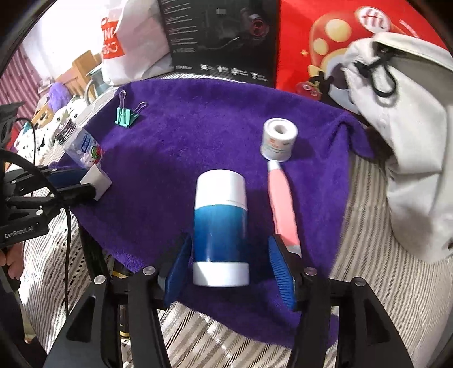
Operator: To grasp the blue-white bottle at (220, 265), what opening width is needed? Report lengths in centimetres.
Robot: 3.2 cm
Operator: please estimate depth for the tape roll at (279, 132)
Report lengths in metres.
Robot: 0.146 m
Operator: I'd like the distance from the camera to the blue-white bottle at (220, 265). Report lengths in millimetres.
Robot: 89 mm
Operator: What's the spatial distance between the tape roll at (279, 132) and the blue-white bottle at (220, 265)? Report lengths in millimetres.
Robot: 120 mm
